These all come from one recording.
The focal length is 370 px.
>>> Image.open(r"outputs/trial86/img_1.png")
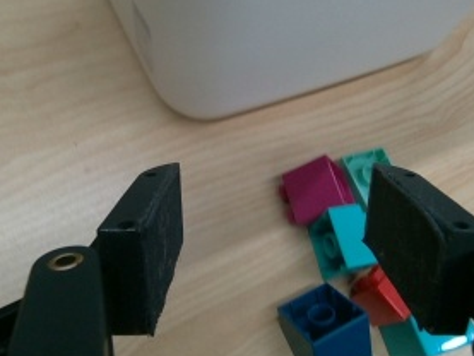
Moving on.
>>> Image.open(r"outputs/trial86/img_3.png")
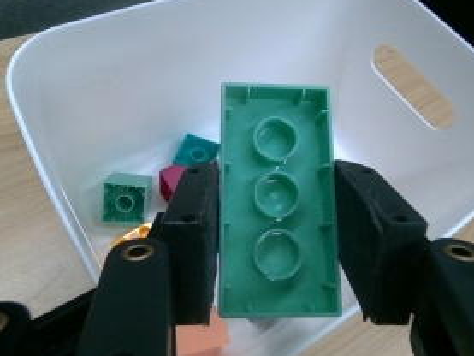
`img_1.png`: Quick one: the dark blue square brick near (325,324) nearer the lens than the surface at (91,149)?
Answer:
Yes.
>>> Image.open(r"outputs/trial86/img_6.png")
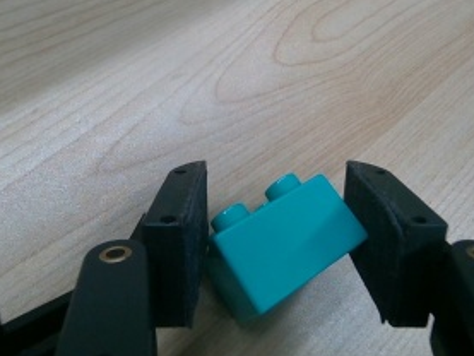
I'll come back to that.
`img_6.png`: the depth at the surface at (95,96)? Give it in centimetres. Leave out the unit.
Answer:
12.0
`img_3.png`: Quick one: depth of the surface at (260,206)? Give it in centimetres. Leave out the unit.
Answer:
9.7
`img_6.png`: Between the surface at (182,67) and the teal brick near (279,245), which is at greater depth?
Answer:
surface at (182,67)
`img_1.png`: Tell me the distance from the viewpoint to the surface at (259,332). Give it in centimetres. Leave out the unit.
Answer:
18.8
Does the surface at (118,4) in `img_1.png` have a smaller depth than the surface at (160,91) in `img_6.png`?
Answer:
No.
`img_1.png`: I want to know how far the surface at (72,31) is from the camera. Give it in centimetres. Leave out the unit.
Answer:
25.5
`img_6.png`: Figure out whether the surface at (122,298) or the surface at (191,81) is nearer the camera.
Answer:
surface at (122,298)
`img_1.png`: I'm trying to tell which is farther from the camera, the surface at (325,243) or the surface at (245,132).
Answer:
surface at (245,132)
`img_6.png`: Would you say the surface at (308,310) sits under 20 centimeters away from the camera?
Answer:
Yes.
